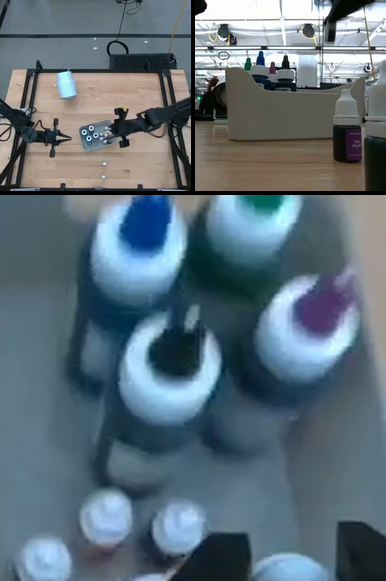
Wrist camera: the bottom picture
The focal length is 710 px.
If I drew a straight line from the surface at (159, 406) to the surface at (8, 579), how long would it be?
a. 2.4 cm
b. 5.0 cm
c. 10.2 cm

c.

If I'm looking through this camera, how far away is the surface at (62, 253)?
a. 63.3 cm
b. 29.8 cm
c. 14.0 cm
d. 6.6 cm

b.

Quick check: how far is the surface at (187, 467) from the surface at (139, 244)?
a. 10.9 cm
b. 26.0 cm
c. 16.8 cm

a.

need distance the surface at (205, 369) to the surface at (62, 253)
a. 11.7 cm
b. 21.3 cm

a.

Say which is more distant from the camera: the surface at (159, 406) or the surface at (8, 579).
a. the surface at (8, 579)
b. the surface at (159, 406)

a.

Tell me: the surface at (187, 467) or the surface at (139, 244), which is nearer the camera?
a. the surface at (139, 244)
b. the surface at (187, 467)

a.

